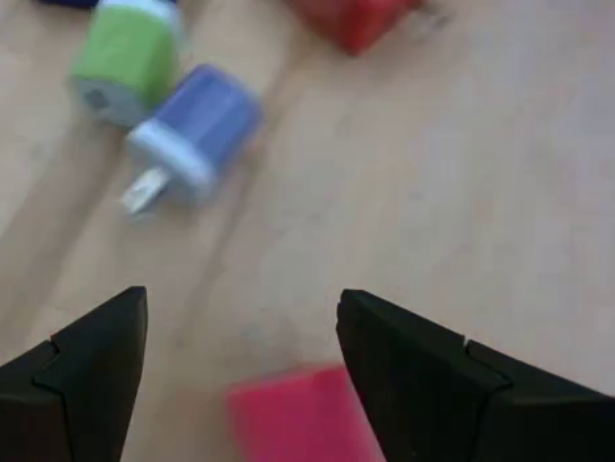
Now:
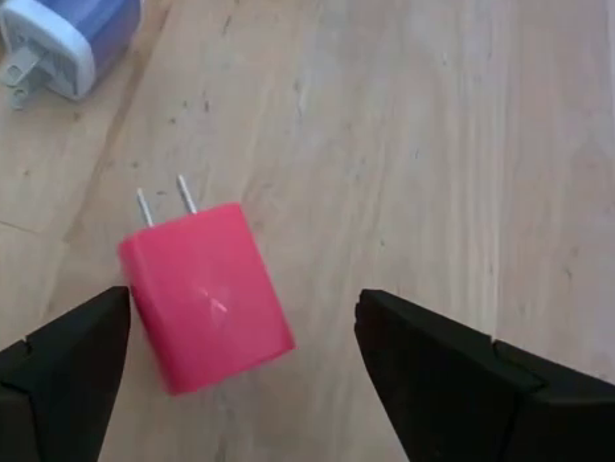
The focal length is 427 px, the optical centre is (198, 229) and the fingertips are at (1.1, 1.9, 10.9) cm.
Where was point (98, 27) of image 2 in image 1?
[221, 150]
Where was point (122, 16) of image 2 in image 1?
[243, 133]
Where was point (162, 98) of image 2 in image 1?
[272, 205]
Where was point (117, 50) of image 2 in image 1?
[233, 159]
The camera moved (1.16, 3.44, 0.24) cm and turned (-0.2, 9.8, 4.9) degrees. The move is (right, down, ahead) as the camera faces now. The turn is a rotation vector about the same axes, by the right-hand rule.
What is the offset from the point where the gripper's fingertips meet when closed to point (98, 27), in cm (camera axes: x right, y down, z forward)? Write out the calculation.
Match in image 1: (221, 150)
Lens distortion: small
Corrected for the turn = (221, 150) rotated by (0.2, -9.8, -4.9) degrees = (141, 149)
Disparity in y = 149 - 27 = 122 px
Pixels from centre = 149 - 229 = -80 px
Depth = (focal length × move down - pixels from centre × move ahead) / disparity = (427 × 3.44 - (-80) × 0.24) / 122 = (1468.88 - (-19.2)) / 122 = 1488.08 / 122 = 12.2 cm
Right of the camera = (x - centre x) × depth / focal length = (98 - 198) × 12.2 / 427 = -2.9 cm
Down from the camera = (y - centre y) × depth / focal length = (27 - 229) × 12.2 / 427 = -5.8 cm
From the fingertips = (right, down, depth) - fingertips = (-2.9, -5.8, 12.2) - (1.1, 1.9, 10.9) = (-4.0, -7.7, 1.3) cm
If I closed now, would that point be between the fingertips? no
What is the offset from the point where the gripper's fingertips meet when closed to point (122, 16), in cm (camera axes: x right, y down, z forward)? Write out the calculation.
Match in image 1: (243, 133)
Lens distortion: small
Corrected for the turn = (243, 133) rotated by (0.2, -9.8, -4.9) degrees = (161, 131)
Disparity in y = 131 - 16 = 115 px
Pixels from centre = 131 - 229 = -98 px
Depth = (focal length × move down - pixels from centre × move ahead) / disparity = (427 × 3.44 - (-98) × 0.24) / 115 = (1468.88 - (-23.52)) / 115 = 1492.4 / 115 = 13.0 cm
Right of the camera = (x - centre x) × depth / focal length = (122 - 198) × 13.0 / 427 = -2.3 cm
Down from the camera = (y - centre y) × depth / focal length = (16 - 229) × 13.0 / 427 = -6.5 cm
From the fingertips = (right, down, depth) - fingertips = (-2.3, -6.5, 13.0) - (1.1, 1.9, 10.9) = (-3.4, -8.4, 2.1) cm
If I closed now, would that point be between the fingertips? no
